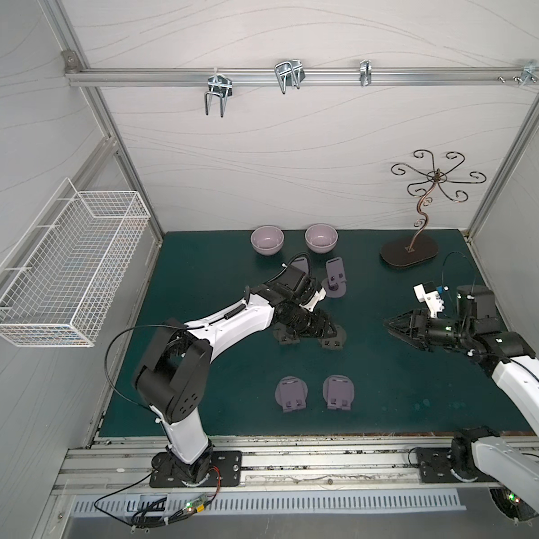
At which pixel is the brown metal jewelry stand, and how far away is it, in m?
(408, 251), 1.172 m
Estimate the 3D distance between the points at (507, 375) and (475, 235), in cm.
85.4
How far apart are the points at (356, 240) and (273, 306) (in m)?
0.602
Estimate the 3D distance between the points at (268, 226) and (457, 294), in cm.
71.5
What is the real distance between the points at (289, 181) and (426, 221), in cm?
47.5
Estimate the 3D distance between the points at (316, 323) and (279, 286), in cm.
13.4
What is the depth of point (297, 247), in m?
1.157
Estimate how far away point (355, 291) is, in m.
1.077
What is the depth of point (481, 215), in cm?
118.4
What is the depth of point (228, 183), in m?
1.101
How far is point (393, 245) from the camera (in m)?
1.170
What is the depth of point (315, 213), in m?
1.200
